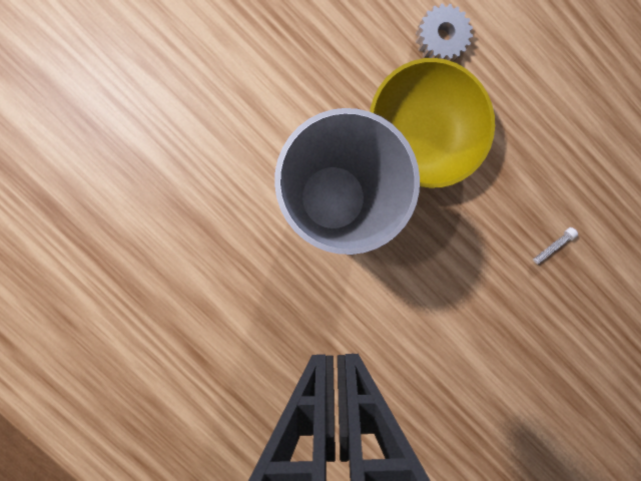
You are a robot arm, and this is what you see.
How far is the cup near 347,180 located from the bolt near 556,245? A rough figure will do. Tell me briefly.
Just about 18 centimeters.

What's the as-the-crow-flies distance from the bowl near 439,117 to the gear near 448,24? A rough figure will do. Tell me briefly.
7 centimeters

In this picture, how far from the camera is the bowl near 439,117? A rough figure will do. Tell me briefly.
Around 33 centimeters.

